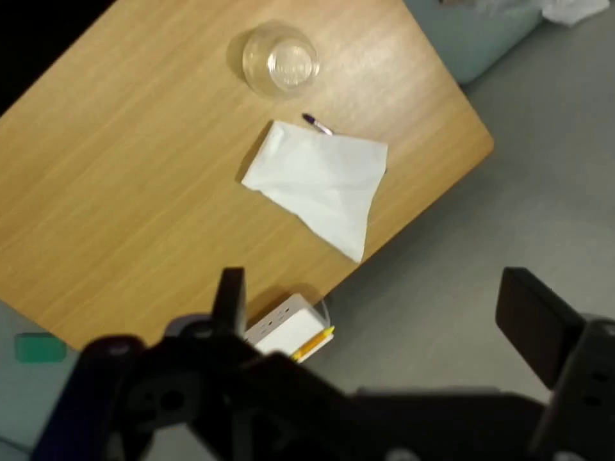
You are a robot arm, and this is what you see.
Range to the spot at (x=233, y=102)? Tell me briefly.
The spot at (x=233, y=102) sits 589 mm from the camera.
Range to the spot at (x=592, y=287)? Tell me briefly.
The spot at (x=592, y=287) sits 568 mm from the camera.
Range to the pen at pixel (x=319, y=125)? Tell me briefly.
The pen at pixel (x=319, y=125) sits 628 mm from the camera.
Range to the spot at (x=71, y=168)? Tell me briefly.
The spot at (x=71, y=168) sits 565 mm from the camera.
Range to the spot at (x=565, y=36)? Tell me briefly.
The spot at (x=565, y=36) sits 904 mm from the camera.
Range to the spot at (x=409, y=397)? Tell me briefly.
The spot at (x=409, y=397) sits 97 mm from the camera.
